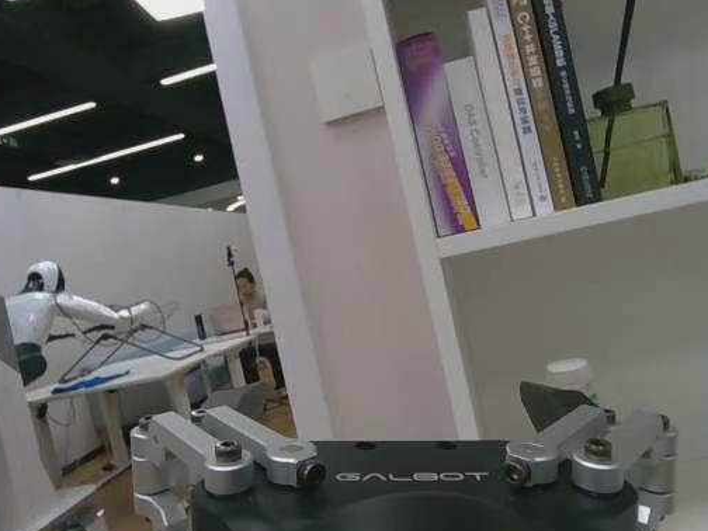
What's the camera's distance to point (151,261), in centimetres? Around 494.5 cm.
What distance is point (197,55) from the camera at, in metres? 5.298 m from the camera.
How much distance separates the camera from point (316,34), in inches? Around 29.8 in.
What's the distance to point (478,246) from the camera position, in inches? About 19.4 in from the camera.
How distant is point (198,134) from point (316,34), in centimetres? Just about 556.0 cm.
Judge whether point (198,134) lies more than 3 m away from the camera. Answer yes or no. yes
